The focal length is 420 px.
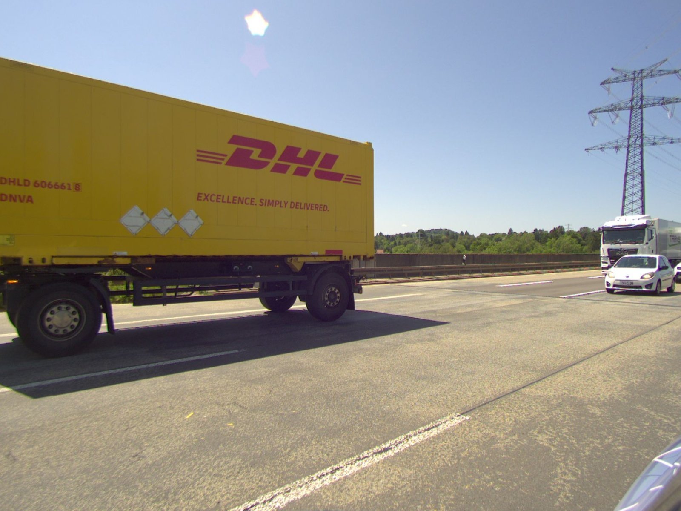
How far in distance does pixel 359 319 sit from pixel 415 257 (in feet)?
51.7

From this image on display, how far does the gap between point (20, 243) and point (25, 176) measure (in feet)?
2.91

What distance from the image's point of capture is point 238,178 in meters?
7.80

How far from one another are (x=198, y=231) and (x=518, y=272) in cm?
2778

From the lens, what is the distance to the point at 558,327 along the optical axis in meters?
8.44

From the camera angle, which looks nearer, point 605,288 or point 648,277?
point 648,277

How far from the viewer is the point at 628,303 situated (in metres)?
12.4

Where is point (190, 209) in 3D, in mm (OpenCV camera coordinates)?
(-2572, -754, 7172)

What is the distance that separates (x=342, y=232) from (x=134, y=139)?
461cm

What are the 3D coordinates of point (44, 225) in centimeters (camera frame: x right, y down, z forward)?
(-413, -39, 578)

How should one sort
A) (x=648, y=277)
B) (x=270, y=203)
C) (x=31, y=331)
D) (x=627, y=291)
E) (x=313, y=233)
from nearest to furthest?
(x=31, y=331) < (x=270, y=203) < (x=313, y=233) < (x=648, y=277) < (x=627, y=291)

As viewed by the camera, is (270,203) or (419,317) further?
(419,317)

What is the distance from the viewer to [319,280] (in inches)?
362

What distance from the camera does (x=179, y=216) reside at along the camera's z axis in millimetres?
7059

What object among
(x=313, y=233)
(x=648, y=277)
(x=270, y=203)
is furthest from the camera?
(x=648, y=277)

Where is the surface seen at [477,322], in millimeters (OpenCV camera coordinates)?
(2932, 1371, 9133)

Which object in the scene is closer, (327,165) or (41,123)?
(41,123)

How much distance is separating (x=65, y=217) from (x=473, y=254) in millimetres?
26315

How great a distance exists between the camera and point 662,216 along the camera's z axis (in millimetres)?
26416

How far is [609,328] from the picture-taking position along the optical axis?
328 inches

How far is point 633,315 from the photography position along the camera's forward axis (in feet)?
32.8

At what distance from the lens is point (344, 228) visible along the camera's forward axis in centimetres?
957

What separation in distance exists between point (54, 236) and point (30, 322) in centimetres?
119
